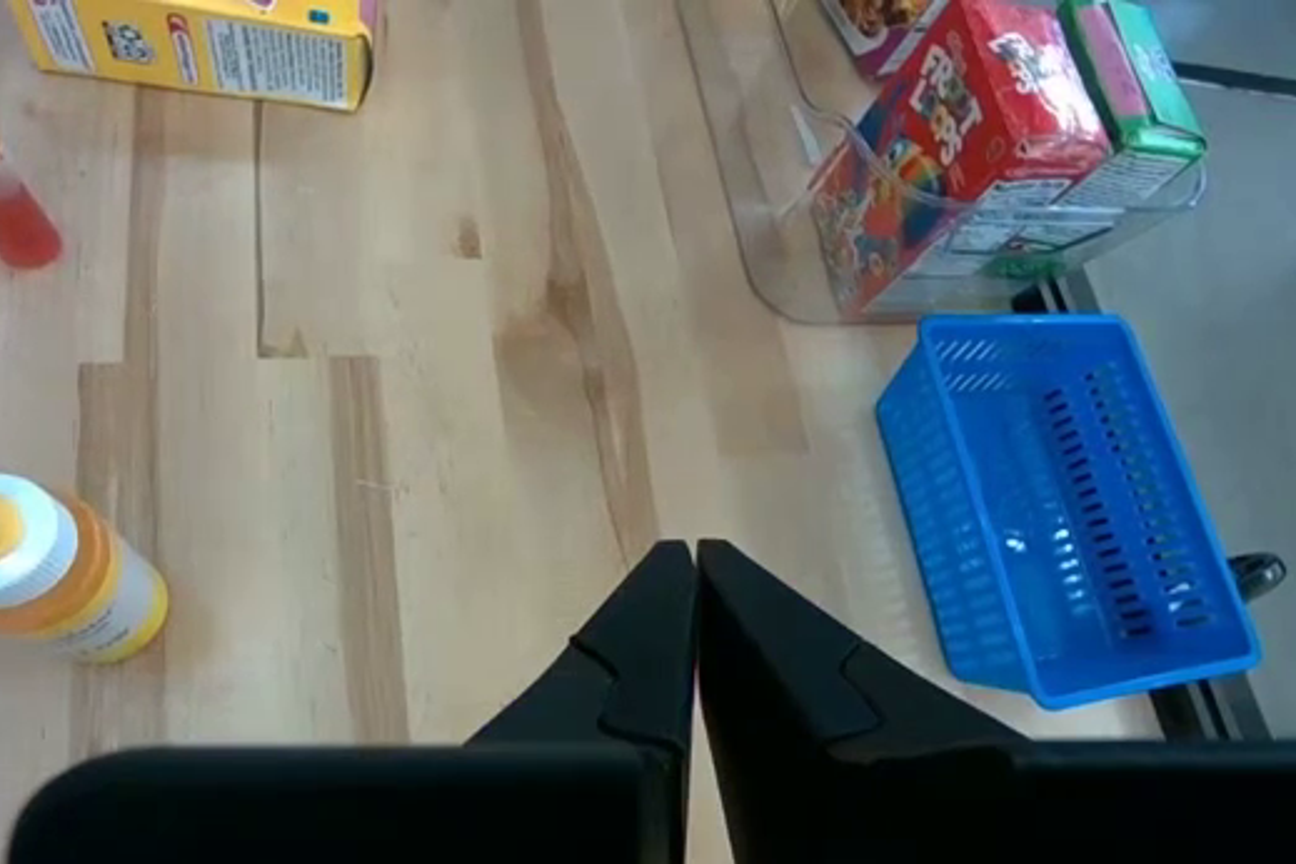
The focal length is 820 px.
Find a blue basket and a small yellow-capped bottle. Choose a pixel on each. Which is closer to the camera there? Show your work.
Blue basket: at (1089, 613), depth ~ 36.2 cm
Small yellow-capped bottle: at (41, 575), depth ~ 17.8 cm
Depths: 17.8 < 36.2
Closer to the camera: small yellow-capped bottle
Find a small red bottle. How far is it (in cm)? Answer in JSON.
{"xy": [18, 225], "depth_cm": 27.1}
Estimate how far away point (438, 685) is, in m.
0.278
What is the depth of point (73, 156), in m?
0.307
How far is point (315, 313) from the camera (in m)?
0.313
